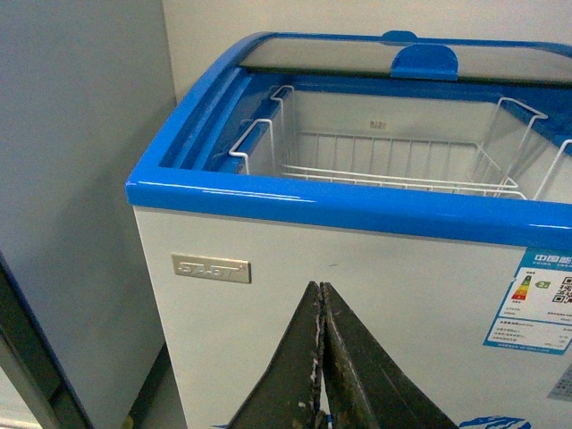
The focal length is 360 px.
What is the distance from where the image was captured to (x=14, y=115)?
442 mm

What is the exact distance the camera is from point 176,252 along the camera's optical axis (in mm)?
306

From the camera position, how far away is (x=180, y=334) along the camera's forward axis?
0.363 meters

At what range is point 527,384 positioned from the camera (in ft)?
1.071

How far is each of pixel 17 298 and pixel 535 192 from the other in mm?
745

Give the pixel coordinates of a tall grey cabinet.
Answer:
(71, 179)

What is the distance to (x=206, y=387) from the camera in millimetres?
399

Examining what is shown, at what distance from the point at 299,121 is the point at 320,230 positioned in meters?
0.532

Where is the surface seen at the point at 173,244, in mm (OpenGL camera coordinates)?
(-95, -21, -303)

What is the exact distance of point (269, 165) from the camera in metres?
0.519

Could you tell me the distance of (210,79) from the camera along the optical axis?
16.22 inches

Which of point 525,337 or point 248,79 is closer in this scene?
point 525,337

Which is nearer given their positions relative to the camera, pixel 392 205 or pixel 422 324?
pixel 392 205

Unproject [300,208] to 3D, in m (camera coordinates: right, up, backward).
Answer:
(0.011, 0.008, -0.261)

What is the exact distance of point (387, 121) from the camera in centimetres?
73.7

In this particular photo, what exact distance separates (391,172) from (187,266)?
593 millimetres

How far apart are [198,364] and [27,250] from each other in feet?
0.978

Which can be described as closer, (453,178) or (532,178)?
(532,178)
